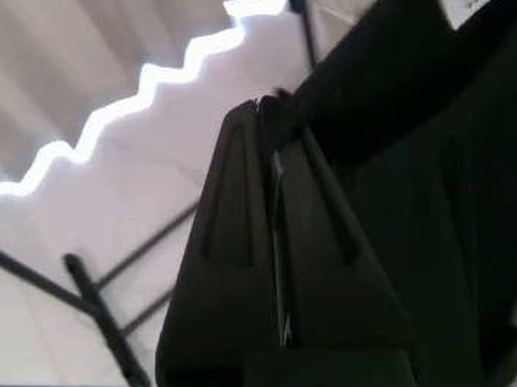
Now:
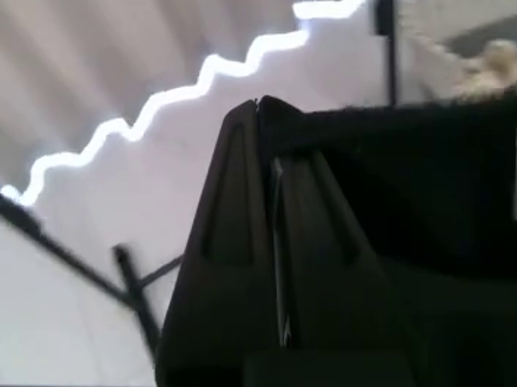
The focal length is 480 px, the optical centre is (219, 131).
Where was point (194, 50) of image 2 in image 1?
[131, 60]
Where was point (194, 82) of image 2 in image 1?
[134, 94]
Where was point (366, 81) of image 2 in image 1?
[294, 68]
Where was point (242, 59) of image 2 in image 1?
[180, 65]
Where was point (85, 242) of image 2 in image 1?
[37, 257]
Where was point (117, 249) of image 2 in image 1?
[67, 259]
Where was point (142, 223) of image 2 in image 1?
[93, 234]
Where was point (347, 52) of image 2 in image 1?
[273, 42]
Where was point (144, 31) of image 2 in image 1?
[71, 43]
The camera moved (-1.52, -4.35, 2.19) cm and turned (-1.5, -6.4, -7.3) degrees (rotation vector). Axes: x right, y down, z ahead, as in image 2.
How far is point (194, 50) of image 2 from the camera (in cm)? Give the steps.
In image 1: (131, 60)
Lens distortion: small
Corrected for the turn = (131, 60) rotated by (1.5, 6.4, 7.3) degrees = (196, 41)
Parallax in y = 41 − 50 = -9 px, too small to triangulate
Depth by eye ≈ 146.0 cm
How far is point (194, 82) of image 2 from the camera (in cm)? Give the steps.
In image 1: (134, 94)
Lens distortion: small
Corrected for the turn = (134, 94) rotated by (1.5, 6.4, 7.3) degrees = (194, 75)
Parallax in y = 75 − 82 = -7 px, too small to triangulate
Depth by eye ≈ 154.0 cm
